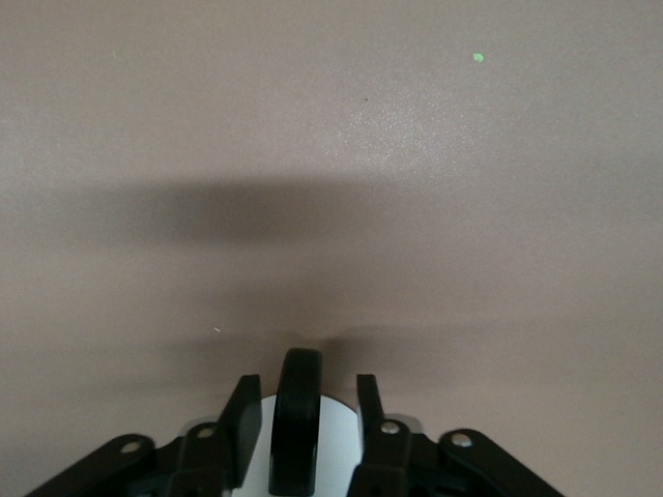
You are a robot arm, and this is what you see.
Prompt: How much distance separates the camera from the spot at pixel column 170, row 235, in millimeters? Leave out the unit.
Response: 193

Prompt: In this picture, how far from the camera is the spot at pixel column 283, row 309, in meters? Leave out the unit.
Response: 0.200

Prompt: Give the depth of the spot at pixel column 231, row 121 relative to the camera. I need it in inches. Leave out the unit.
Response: 7.2

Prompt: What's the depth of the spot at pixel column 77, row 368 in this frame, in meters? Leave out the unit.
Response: 0.207

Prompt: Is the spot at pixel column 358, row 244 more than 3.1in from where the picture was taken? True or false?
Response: True

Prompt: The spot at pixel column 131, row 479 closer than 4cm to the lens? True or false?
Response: False

